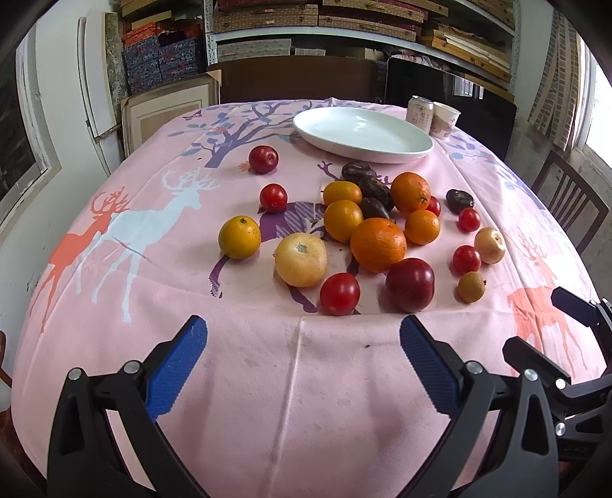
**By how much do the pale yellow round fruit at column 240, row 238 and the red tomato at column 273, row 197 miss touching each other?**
~4.8 centimetres

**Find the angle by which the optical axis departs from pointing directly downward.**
~42°

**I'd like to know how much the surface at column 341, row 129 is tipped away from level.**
~5°

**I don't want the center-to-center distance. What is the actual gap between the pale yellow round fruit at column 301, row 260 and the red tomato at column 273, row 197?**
~6.4 centimetres

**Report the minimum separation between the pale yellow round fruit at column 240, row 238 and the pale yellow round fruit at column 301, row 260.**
~2.1 centimetres

